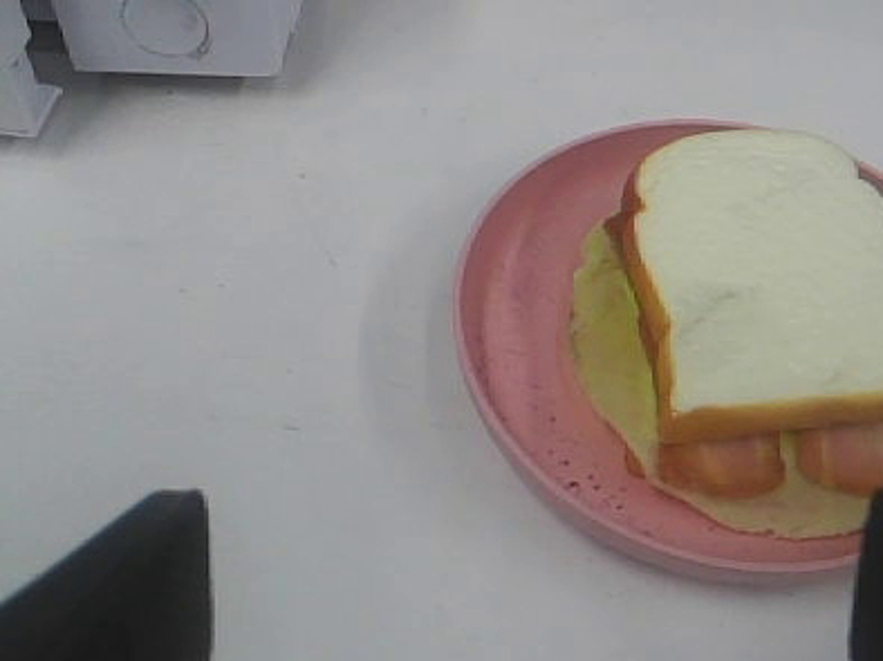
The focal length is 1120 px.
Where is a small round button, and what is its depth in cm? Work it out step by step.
Pixel: (162, 21)
Edges: (122, 22), (207, 22)
Apparent size = 207 - 122 = 85 px
Actual size ~ 3.6 cm
Distance from the camera = focal length * actual size / apparent size = 1120 * 3.6 / 85 = 47.4 cm
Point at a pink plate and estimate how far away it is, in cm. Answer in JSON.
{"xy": [521, 256], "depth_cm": 45.4}
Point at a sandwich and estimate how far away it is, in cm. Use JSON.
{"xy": [769, 355], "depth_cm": 37.9}
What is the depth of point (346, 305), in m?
0.45
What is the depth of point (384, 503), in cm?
39.5
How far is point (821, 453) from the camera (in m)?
0.38
